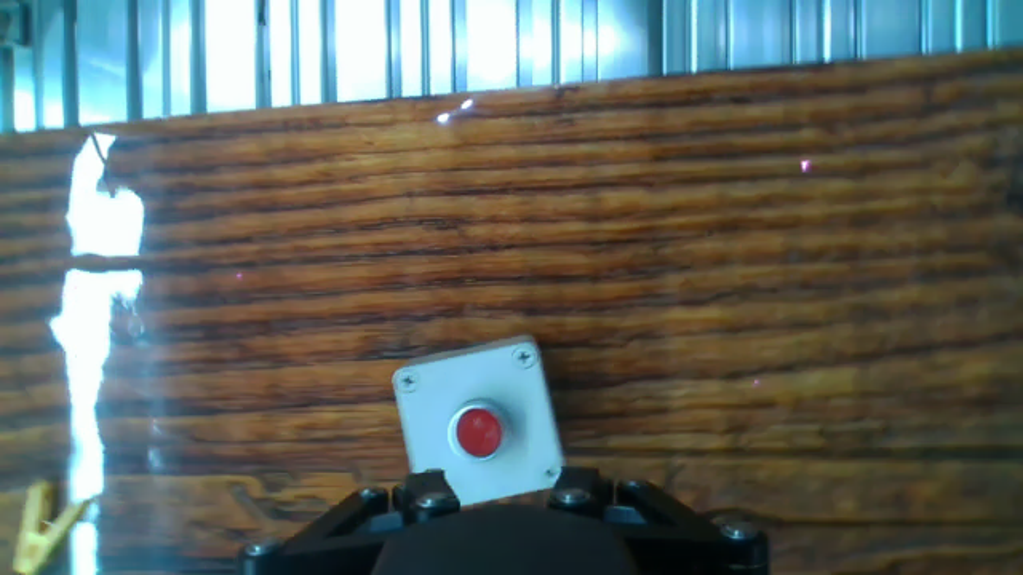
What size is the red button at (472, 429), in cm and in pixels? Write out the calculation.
Real span: about 2.2 cm
Edge pixels: (458, 422), (499, 442)
Span in pixels = sqrt((499 - 458)^2 + (442 - 422)^2) = 46 px
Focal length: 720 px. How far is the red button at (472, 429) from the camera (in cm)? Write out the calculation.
Depth = focal length * real span / span in pixels = 720 * 2.2 / 46 = 34.4 cm
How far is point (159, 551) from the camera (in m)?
0.435
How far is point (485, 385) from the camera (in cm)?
34.9
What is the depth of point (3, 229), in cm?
43.4
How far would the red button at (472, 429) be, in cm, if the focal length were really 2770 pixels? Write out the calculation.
Depth = focal length * real span / span in pixels = 2770 * 2.2 / 46 = 132.5 cm
